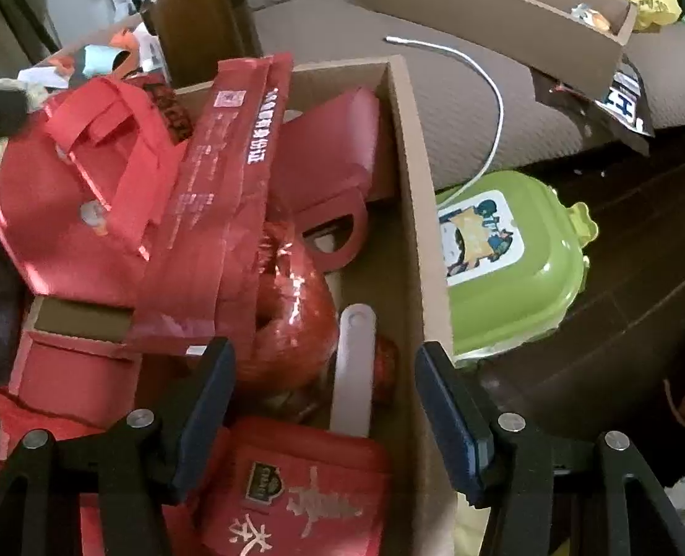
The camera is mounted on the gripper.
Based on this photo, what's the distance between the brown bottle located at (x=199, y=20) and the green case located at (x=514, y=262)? 15.2 in.
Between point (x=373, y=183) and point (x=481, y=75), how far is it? 10.1 in.
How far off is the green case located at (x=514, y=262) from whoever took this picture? 14.6 in.
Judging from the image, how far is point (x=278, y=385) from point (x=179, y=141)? 6.7 in.
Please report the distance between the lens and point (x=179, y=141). 9.0 in.
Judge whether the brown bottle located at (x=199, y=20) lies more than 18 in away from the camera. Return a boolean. False
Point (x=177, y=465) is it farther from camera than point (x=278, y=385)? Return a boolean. False
